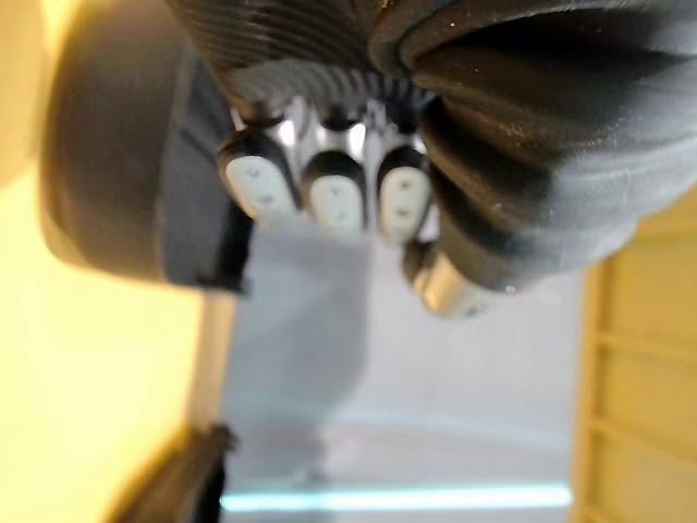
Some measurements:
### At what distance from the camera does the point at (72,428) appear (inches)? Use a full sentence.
From the lens, the point at (72,428) is about 5.3 in away.

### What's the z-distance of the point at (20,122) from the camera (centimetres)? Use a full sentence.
The depth of the point at (20,122) is 9.0 cm.

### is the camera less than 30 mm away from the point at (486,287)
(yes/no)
No.

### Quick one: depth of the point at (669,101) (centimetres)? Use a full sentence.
Along the camera's viewing axis, the point at (669,101) is 4.5 cm out.

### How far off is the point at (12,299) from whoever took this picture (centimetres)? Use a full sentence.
Along the camera's viewing axis, the point at (12,299) is 9.7 cm out.

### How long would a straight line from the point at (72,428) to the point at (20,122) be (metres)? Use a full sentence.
The real-world distance between the point at (72,428) and the point at (20,122) is approximately 0.118 m.

